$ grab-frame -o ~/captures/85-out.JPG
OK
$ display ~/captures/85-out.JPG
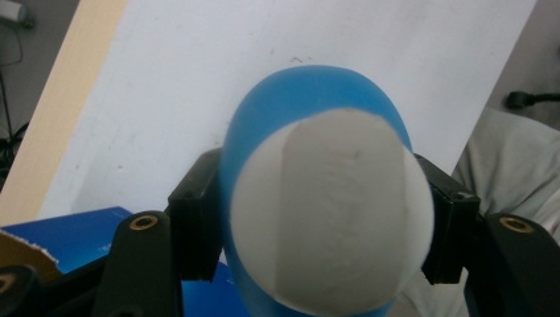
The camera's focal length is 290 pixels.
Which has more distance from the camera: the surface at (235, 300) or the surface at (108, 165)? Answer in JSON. {"answer": "surface at (108, 165)"}
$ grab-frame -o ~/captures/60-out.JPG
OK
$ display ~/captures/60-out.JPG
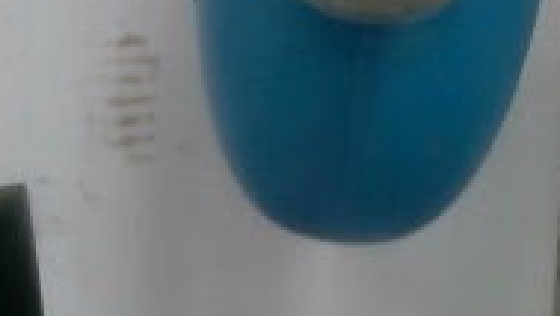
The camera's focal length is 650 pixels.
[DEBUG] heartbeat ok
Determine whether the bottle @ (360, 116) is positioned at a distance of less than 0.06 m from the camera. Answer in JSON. {"answer": false}
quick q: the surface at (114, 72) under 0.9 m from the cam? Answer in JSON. {"answer": true}
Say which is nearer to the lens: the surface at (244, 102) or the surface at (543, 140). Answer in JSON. {"answer": "surface at (244, 102)"}
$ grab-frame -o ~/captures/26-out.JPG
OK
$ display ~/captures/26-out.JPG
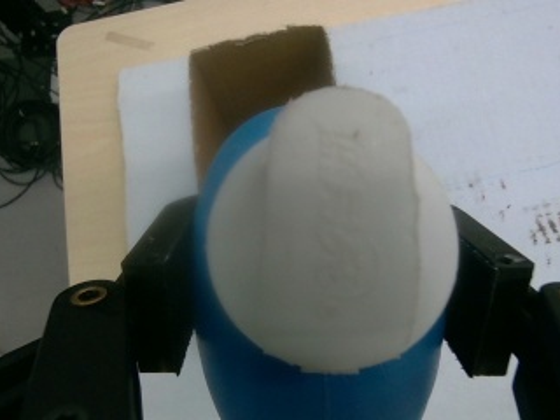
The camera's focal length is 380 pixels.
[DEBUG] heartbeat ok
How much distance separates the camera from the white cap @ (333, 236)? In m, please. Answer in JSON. {"answer_m": 0.062}
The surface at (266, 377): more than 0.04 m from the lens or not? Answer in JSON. {"answer": true}
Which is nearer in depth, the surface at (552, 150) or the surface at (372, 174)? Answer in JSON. {"answer": "surface at (372, 174)"}
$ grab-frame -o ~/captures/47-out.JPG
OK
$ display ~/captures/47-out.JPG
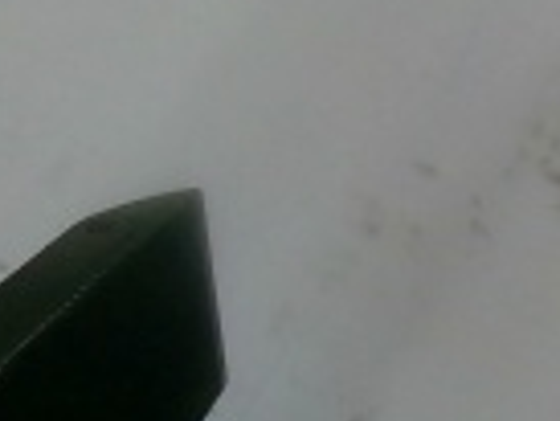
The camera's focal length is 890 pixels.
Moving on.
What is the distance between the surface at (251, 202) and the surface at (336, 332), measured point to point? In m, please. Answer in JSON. {"answer_m": 0.061}
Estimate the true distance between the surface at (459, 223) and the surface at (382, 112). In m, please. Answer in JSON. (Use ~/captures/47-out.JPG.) {"answer_m": 0.052}
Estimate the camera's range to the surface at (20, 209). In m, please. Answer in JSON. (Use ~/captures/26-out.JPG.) {"answer_m": 1.183}
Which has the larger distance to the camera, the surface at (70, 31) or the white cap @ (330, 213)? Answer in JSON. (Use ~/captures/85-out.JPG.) {"answer": "surface at (70, 31)"}
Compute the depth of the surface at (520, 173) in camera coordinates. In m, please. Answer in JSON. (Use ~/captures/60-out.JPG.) {"answer_m": 0.349}
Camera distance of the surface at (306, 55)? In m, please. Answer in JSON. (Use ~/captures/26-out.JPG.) {"answer_m": 0.285}
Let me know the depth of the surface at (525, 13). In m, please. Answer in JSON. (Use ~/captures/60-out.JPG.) {"answer_m": 0.092}
